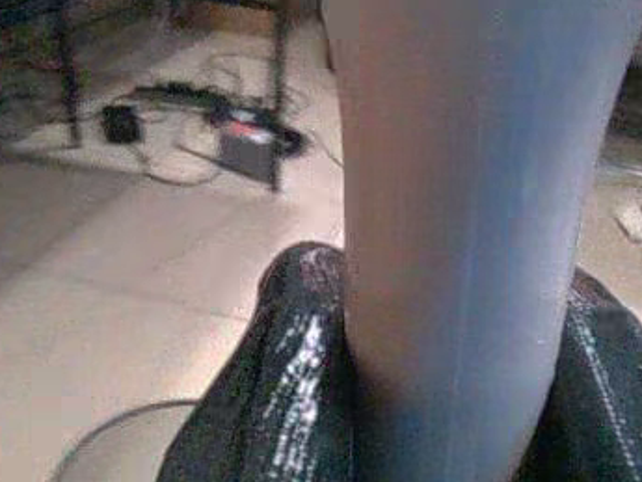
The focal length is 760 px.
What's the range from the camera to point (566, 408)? 7 centimeters
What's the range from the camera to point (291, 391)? 6 centimeters
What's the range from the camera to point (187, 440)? 6 centimeters
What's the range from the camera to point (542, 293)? 6 centimeters
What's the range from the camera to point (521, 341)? 6 centimeters
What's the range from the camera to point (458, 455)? 7 centimeters
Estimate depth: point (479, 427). 7 centimeters
